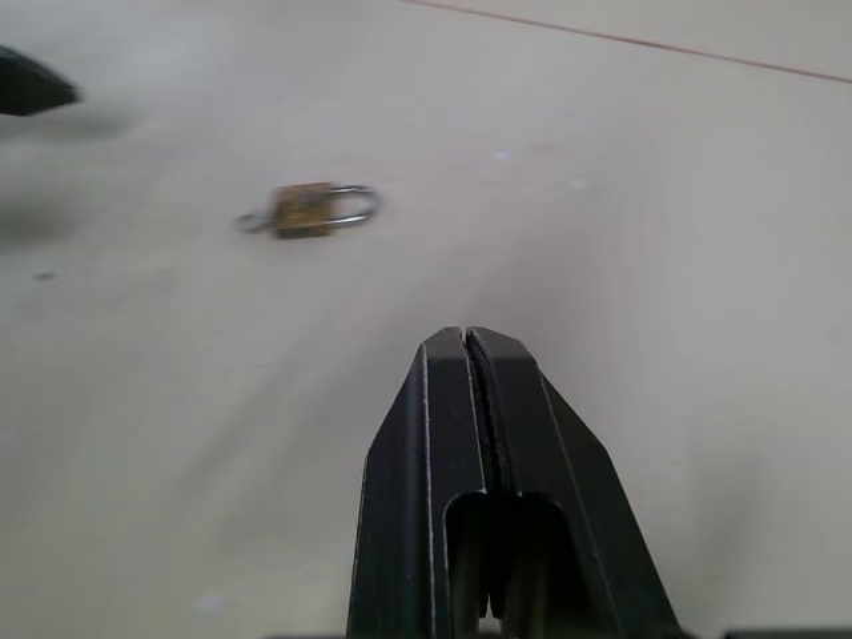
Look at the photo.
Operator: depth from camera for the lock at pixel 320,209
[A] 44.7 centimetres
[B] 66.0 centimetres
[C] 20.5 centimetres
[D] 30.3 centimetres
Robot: C
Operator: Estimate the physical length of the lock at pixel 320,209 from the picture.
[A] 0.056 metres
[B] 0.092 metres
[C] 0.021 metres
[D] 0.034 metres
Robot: A
